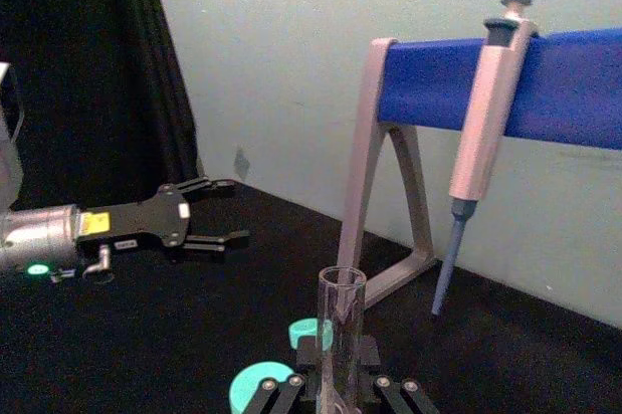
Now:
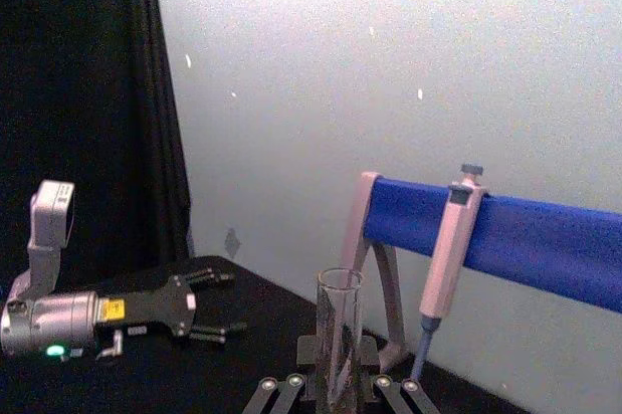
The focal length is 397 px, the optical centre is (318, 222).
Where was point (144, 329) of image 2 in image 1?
[133, 242]
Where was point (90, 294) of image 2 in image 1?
[68, 208]
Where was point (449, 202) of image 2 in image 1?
[486, 45]
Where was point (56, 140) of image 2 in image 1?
[40, 63]
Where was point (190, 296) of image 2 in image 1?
[183, 205]
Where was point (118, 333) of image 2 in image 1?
[103, 247]
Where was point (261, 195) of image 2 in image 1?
[266, 104]
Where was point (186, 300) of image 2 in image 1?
[178, 210]
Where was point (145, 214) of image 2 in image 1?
[149, 142]
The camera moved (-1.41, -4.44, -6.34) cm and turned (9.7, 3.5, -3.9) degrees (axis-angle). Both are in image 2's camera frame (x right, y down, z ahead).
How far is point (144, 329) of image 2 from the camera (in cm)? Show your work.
In image 1: (133, 242)
Lens distortion: small
Without the rotation = (133, 242) rotated by (-9.7, -3.5, 3.9) degrees = (95, 298)
Shift in x = 95 - 144 = -49 px
Pixels from centre = 95 - 318 = -223 px
Depth = (focal length * move right - pixels from centre * move ahead) / shift = (397 * (-1.41) - (-223) * (-6.34)) / (-49) = (-559.77 - 1413.82) / (-49) = -1973.59 / (-49) = 40.3 cm
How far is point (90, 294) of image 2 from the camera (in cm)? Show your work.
In image 1: (68, 208)
Lens distortion: small
Without the rotation = (68, 208) rotated by (-9.7, -3.5, 3.9) degrees = (31, 258)
Shift in x = 31 - 90 = -59 px
Pixels from centre = 31 - 318 = -287 px
Depth = (focal length * move right - pixels from centre * move ahead) / shift = (397 * (-1.41) - (-287) * (-6.34)) / (-59) = (-559.77 - 1819.58) / (-59) = -2379.35 / (-59) = 40.3 cm
